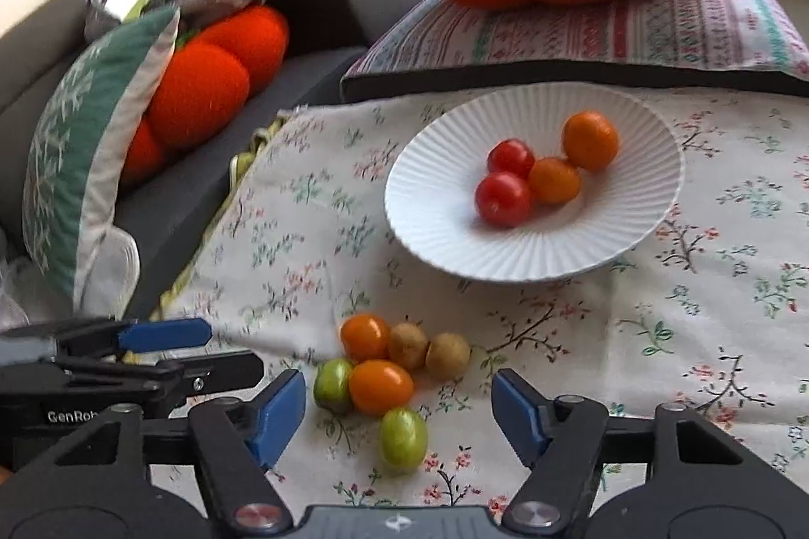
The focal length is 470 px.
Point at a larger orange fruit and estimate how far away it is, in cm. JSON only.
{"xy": [380, 385], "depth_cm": 25.8}
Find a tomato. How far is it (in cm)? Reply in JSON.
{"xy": [502, 195], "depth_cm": 30.4}
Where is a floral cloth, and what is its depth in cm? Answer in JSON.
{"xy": [758, 309], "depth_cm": 21.4}
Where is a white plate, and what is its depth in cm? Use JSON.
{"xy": [621, 204], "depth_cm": 27.7}
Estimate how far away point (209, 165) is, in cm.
54.0
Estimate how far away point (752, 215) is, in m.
0.25
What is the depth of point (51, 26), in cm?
68.9
